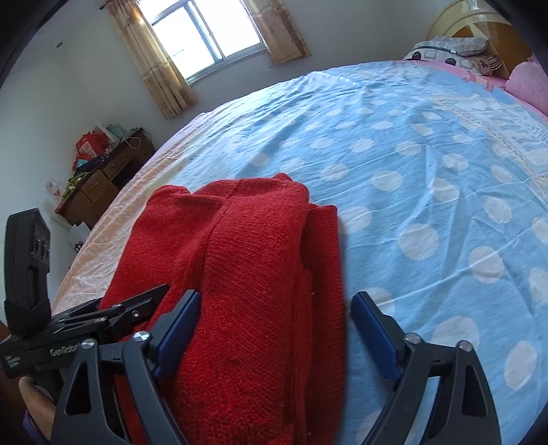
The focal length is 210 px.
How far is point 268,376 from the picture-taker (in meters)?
0.069

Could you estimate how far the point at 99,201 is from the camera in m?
1.241

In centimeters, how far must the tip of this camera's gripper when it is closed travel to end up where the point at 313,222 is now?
5.3

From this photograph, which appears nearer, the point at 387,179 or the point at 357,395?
the point at 357,395

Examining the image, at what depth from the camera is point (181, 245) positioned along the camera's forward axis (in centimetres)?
17.0

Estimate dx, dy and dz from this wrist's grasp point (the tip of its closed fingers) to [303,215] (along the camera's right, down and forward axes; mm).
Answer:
(16, -49, 1)

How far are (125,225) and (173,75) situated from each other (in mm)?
1951

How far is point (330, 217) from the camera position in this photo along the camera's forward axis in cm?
14.6

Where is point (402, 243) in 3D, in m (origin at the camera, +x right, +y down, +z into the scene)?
(0.085, 0.006, 0.123)

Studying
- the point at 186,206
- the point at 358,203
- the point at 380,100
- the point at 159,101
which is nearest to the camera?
the point at 358,203

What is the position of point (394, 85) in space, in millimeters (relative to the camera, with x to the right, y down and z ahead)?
(289, -365, 355)

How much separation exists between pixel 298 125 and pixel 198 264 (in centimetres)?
30.7

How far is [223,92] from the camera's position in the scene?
5.390 feet

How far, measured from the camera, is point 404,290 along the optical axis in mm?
103

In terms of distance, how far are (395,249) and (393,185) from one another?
2.71 inches

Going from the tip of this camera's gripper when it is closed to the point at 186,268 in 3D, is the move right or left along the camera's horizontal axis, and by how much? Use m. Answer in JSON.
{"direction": "left", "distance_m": 0.055}

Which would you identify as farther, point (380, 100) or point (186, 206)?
point (380, 100)

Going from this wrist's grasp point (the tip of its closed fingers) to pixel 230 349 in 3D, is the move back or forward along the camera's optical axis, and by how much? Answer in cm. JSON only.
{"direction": "back", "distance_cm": 5.3}

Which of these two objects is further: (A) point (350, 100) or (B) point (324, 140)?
(A) point (350, 100)

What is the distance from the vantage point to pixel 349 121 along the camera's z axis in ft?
0.892

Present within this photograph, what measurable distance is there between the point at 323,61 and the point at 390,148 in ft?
6.275

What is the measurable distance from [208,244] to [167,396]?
8.8 cm

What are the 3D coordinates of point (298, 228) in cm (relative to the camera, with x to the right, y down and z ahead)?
(1.3, -0.4, 12.1)

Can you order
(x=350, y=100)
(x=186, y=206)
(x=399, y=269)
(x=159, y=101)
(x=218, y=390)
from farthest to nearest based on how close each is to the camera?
(x=159, y=101) > (x=350, y=100) > (x=186, y=206) > (x=399, y=269) > (x=218, y=390)

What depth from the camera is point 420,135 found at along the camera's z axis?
187 mm

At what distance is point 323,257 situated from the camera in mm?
126

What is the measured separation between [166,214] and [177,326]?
163 mm
